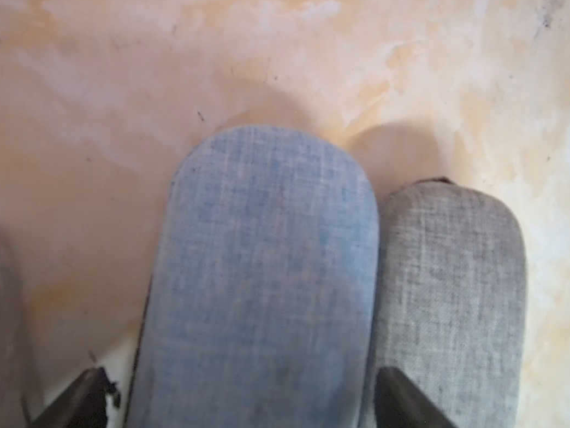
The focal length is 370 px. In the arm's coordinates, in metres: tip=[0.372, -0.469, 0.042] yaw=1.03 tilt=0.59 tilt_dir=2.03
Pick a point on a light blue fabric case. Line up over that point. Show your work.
Light blue fabric case: pixel (253, 287)
Where the gripper would land: (236, 388)
Gap right in the image ≈ 0.002 m
Gap up in the image ≈ 0.026 m
Image right, in the arm's axes = (cos(yaw), sin(yaw)) = (cos(1.03), sin(1.03)) = (0.515, 0.857)
Image up, in the arm's axes = (-sin(yaw), cos(yaw)) = (-0.857, 0.515)
Move = gap right · image right + gap up · image up = 0.002 · (0.515, 0.857) + 0.026 · (-0.857, 0.515) = (-0.021, 0.015) m
New position = tip + move = (0.372, -0.469) + (-0.021, 0.015) = (0.351, -0.454) m
Length of the move = √((-0.021)² + 0.015²) = 0.026 m
Lined up before moving (within 0.02 m)? 0.026 ≥ 0.02, so no
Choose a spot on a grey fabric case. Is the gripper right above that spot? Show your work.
Grey fabric case: pixel (452, 287)
Where the gripper would land: (236, 388)
Gap right in the image ≈ 0.065 m
Gap up in the image ≈ 0.020 m
Image right, in the arm's axes = (cos(yaw), sin(yaw)) = (cos(1.03), sin(1.03)) = (0.515, 0.857)
Image up, in the arm's axes = (-sin(yaw), cos(yaw)) = (-0.857, 0.515)
Move = gap right · image right + gap up · image up = 0.065 · (0.515, 0.857) + 0.020 · (-0.857, 0.515) = (0.016, 0.066) m
New position = tip + move = (0.372, -0.469) + (0.016, 0.066) = (0.388, -0.403) m
Length of the move = √(0.016² + 0.066²) = 0.068 m
Lined up (within 0.02 m)? 0.068 ≥ 0.02, so no
